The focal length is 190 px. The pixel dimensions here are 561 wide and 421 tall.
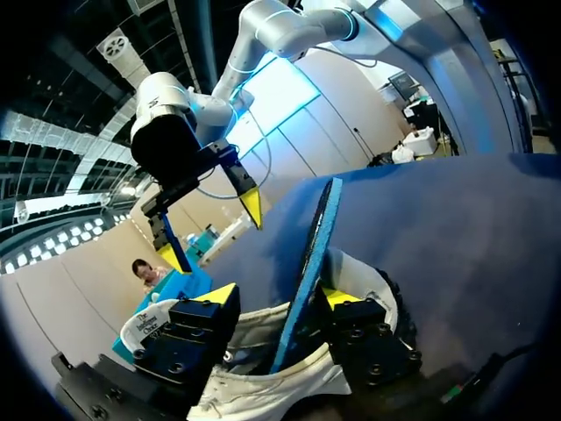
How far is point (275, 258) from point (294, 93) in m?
1.584

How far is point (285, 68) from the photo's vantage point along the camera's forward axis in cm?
137.9

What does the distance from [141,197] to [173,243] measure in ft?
8.889

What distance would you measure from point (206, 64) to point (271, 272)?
429.9 cm

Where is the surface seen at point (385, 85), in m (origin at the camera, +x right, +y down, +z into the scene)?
(1.497, -1.820, 1.807)

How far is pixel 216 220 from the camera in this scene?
2.267m

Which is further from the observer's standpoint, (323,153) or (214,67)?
(214,67)

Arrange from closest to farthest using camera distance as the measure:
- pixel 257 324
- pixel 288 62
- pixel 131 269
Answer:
pixel 257 324 → pixel 288 62 → pixel 131 269

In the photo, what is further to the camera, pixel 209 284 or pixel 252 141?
pixel 252 141

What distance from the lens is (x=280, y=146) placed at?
2093mm

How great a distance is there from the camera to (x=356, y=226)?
331mm

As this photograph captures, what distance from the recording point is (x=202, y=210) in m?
2.226

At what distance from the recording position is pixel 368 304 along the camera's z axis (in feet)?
0.247

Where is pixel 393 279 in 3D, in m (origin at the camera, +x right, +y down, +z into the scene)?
(0.137, 0.077, 0.182)

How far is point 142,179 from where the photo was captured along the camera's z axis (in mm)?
4125

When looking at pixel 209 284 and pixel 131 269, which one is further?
pixel 131 269

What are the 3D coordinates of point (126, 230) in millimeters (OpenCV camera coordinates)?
(-2249, 226, 2053)

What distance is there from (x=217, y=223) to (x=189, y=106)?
217.4 centimetres

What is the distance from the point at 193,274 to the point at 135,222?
248.5 cm

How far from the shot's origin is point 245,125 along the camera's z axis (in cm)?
157.1

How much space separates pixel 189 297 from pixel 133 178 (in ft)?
18.030

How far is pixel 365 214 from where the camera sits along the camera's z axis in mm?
339

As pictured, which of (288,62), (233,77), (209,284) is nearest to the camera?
(233,77)
